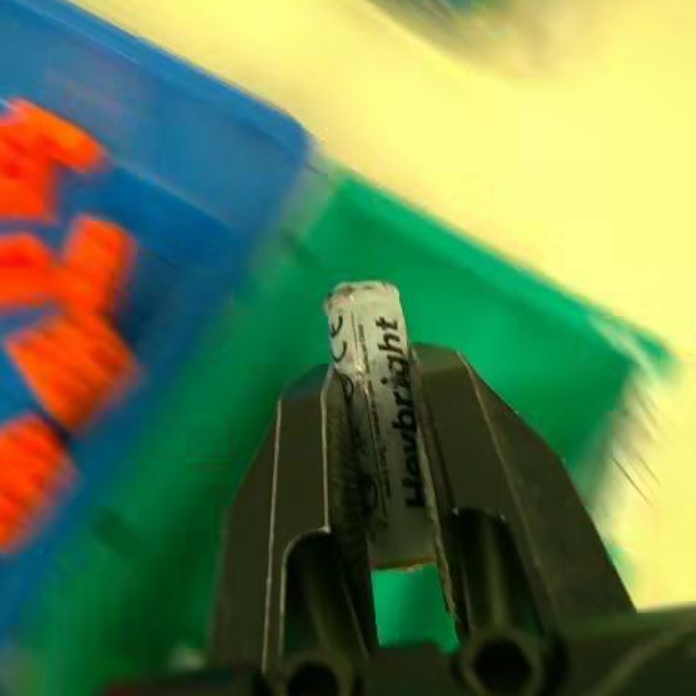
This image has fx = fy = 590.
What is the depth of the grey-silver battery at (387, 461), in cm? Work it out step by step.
True span ~ 4.6 cm
Opposite edges: (361, 284), (403, 568)
Span in pixels = sqrt((403 - 361)**2 + (568 - 284)**2) = 287 px
Distance from the camera = focal length * true span / span in pixels = 590 * 4.6 / 287 = 9.5 cm
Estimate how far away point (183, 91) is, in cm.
22.3
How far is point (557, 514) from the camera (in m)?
0.061
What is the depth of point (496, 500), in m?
0.061
